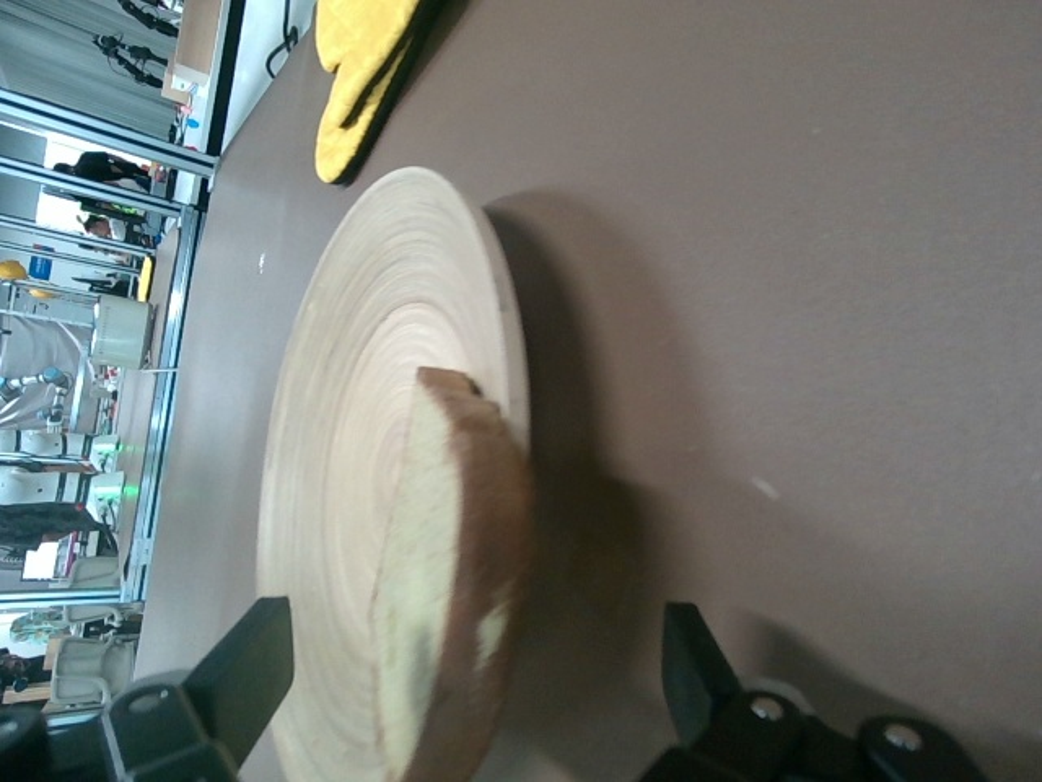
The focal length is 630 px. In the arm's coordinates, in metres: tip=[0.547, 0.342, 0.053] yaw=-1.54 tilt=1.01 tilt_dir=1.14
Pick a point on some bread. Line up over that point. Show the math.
Bread: pixel (456, 605)
Going straight down, the gripper lands at: (483, 623)
Gap right in the picture ≈ 0.016 m, after correcting for the viewing angle (in raw pixels, the point is left of the landing spot)
Gap up in the picture ≈ 0.006 m
Picture right, in the arm's axes = (cos(yaw), sin(yaw)) = (cos(-1.54), sin(-1.54)) = (0.031, -1.000)
Picture up, in the arm's axes = (-sin(yaw), cos(yaw)) = (1.000, 0.031)
Move = gap right * picture right + gap up * picture up = 0.016 * (0.031, -1.000) + 0.006 * (1.000, 0.031) = (0.006, -0.016) m
New position = tip + move = (0.547, 0.342) + (0.006, -0.016) = (0.553, 0.326) m
Length of the move = sqrt(0.006^2 + (-0.016)^2) = 0.017 m
Lined up before the move (within 0.02 m)? 0.017 < 0.02, so yes
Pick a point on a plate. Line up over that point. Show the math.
Plate: pixel (359, 408)
Going straight down, the gripper lands at: (483, 623)
Gap right in the picture ≈ -0.195 m
Gap up in the picture ≈ 0.105 m
Picture right, in the arm's axes = (cos(yaw), sin(yaw)) = (cos(-1.54), sin(-1.54)) = (0.031, -1.000)
Picture up, in the arm's axes = (-sin(yaw), cos(yaw)) = (1.000, 0.031)
Move = gap right * picture right + gap up * picture up = -0.195 * (0.031, -1.000) + 0.105 * (1.000, 0.031) = (0.099, 0.198) m
New position = tip + move = (0.547, 0.342) + (0.099, 0.198) = (0.646, 0.540) m
Length of the move = sqrt(0.099^2 + 0.198^2) = 0.221 m
Lined up before the move (within 0.02 m)? 0.221 >= 0.02, so no
